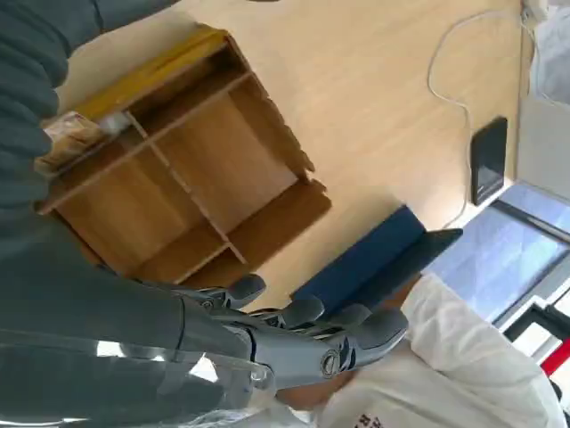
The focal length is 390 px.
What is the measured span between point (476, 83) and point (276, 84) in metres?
0.356

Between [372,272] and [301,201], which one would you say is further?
[372,272]

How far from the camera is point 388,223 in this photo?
61.8cm

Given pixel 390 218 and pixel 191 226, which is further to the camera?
pixel 390 218

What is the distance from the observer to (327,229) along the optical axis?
0.561m

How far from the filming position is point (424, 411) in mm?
575

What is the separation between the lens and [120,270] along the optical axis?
0.352 m

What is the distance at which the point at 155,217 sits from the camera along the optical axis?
35.5cm

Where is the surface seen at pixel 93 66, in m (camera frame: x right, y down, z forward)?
(-0.154, -0.118, 0.317)

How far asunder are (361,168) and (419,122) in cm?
11.8

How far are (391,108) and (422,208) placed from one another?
21.8cm

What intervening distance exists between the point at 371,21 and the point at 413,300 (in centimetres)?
41.2

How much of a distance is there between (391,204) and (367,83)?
211 millimetres

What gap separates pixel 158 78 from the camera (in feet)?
0.973

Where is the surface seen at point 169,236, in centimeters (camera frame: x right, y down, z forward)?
(-10.5, 2.1, 36.1)

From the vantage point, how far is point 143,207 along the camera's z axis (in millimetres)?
350

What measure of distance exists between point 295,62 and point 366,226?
0.945ft

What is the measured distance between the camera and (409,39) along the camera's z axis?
0.482m

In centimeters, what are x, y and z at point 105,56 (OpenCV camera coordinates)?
(-14.5, -12.7, 31.9)

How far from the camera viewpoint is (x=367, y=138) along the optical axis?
0.524 m

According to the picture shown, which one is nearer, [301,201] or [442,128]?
[301,201]
